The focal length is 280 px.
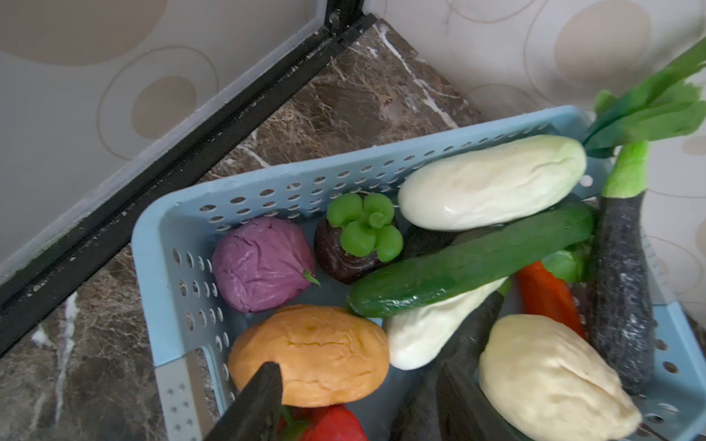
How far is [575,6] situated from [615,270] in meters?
0.18

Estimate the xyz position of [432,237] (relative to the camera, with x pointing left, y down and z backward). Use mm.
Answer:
(-57, 12, -198)

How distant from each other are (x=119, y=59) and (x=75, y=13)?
0.03 m

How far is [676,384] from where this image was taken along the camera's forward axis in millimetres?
180

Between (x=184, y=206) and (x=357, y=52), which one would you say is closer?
(x=184, y=206)

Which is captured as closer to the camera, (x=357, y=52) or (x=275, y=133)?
(x=275, y=133)

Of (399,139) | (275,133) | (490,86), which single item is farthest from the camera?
(490,86)

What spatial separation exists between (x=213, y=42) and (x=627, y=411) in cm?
36.6

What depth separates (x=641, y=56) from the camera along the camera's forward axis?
0.20 metres

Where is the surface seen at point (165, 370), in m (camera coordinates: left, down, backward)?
(0.074, 0.056, -0.110)

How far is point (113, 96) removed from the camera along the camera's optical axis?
190 millimetres

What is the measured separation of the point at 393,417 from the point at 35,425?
0.705ft

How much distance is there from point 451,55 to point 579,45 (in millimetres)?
109

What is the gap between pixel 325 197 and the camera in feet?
0.59

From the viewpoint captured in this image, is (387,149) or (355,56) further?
(355,56)

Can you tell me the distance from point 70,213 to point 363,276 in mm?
238

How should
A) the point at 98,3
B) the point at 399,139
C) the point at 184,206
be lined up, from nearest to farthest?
the point at 184,206, the point at 98,3, the point at 399,139

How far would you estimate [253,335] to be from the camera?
14.8 cm

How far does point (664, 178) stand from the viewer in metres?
0.24

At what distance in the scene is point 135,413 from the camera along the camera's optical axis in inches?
6.73

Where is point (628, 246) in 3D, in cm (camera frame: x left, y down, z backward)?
(-17.7, 1.6, -17.3)

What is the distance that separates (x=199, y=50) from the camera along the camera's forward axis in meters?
0.22

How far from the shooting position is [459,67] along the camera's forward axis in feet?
0.95
